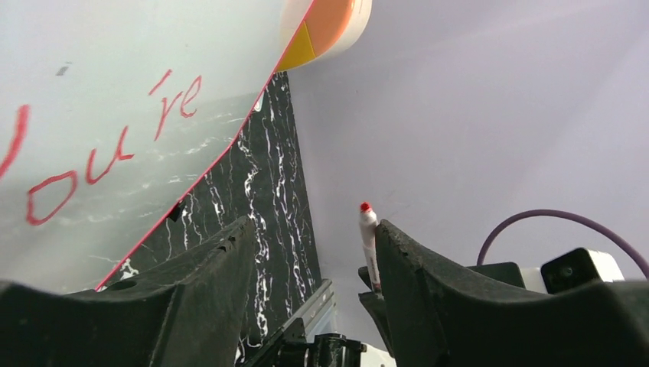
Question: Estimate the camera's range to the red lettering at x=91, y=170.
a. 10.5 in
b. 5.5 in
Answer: b

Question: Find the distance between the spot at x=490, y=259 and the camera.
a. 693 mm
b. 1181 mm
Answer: a

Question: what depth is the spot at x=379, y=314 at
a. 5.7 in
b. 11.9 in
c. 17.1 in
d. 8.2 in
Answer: d

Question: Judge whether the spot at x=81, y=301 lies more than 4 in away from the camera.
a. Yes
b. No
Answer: b

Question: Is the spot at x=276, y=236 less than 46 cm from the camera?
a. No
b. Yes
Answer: a

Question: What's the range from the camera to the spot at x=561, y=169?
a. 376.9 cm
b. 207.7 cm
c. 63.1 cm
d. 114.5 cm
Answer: c

